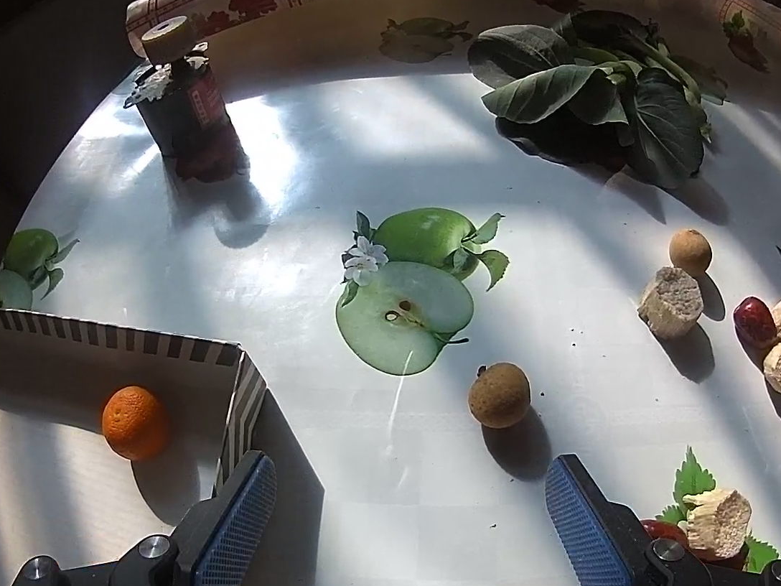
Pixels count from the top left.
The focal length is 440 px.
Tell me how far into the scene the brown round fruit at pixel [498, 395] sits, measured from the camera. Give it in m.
0.157 metres or so.
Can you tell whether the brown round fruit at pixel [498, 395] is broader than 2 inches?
no
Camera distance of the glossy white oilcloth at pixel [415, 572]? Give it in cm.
Roughly 15.0 centimetres from the viewpoint.
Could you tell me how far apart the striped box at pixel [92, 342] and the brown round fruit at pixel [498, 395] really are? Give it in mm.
About 177 millimetres.
